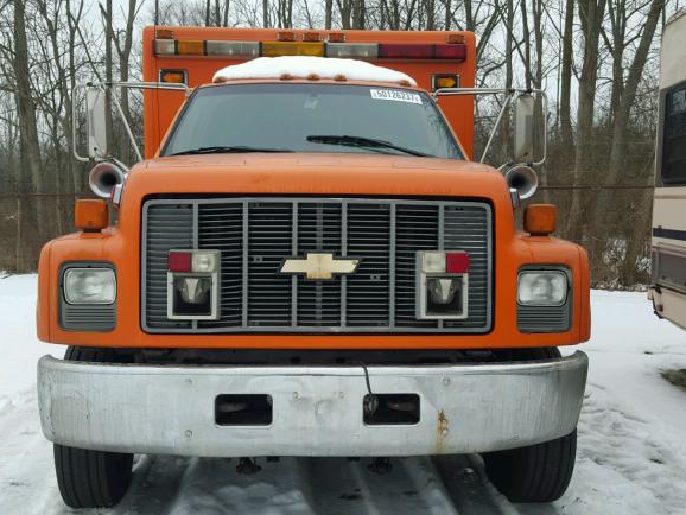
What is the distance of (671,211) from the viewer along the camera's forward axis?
651 cm

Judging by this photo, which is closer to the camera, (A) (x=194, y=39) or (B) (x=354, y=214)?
(B) (x=354, y=214)

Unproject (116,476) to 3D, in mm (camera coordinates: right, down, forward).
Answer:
(-1153, 1117, 3869)

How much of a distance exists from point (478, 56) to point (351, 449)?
24.3 metres

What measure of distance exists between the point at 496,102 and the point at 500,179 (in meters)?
20.6

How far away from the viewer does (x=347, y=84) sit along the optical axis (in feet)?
16.3

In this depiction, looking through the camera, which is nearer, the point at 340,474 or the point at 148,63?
the point at 340,474

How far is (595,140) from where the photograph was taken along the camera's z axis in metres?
15.6

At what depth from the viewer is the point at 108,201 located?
4.63 metres

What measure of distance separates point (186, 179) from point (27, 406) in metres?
3.30

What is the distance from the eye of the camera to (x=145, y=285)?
3.33 m

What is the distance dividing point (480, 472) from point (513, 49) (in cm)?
2136

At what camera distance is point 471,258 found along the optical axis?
3.41 m

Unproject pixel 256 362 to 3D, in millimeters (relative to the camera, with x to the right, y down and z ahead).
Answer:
(-391, 478, 3451)

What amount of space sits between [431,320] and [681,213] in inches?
150

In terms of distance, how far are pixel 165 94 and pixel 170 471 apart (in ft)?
10.8

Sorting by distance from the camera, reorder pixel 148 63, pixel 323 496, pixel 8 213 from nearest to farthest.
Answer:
pixel 323 496 → pixel 148 63 → pixel 8 213

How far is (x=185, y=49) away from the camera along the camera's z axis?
643 cm

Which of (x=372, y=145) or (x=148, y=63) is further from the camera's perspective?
(x=148, y=63)

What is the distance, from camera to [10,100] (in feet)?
95.7

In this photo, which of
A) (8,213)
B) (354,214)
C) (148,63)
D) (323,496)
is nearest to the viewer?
(354,214)

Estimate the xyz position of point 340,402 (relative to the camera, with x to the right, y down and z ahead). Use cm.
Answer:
(-1, 60, 314)

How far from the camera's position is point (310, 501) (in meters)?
3.89
